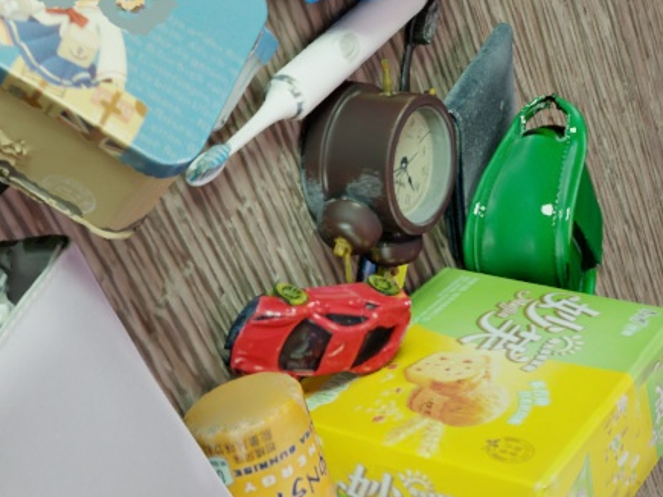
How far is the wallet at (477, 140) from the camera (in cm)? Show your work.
Opposite edges: (506, 23), (461, 261)
Real span across the line of sight ≈ 15.2 cm
Span in the image = sqrt((506 - 461)^2 + (261 - 23)^2) = 242 px
Focal length ≈ 1400 px
Depth = focal length * real span / span in the image = 1400 * 15.2 / 242 = 87.9 cm
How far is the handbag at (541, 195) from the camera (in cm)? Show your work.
Opposite edges: (547, 95), (547, 286)
Real span across the line of sight ≈ 12.2 cm
Span in the image = 286 - 95 = 191 px
Depth = focal length * real span / span in the image = 1400 * 12.2 / 191 = 89.4 cm
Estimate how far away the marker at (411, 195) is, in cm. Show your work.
Opposite edges: (428, 112), (400, 284)
Real span across the line of sight ≈ 10.2 cm
Span in the image = sqrt((428 - 400)^2 + (284 - 112)^2) = 174 px
Depth = focal length * real span / span in the image = 1400 * 10.2 / 174 = 82.1 cm
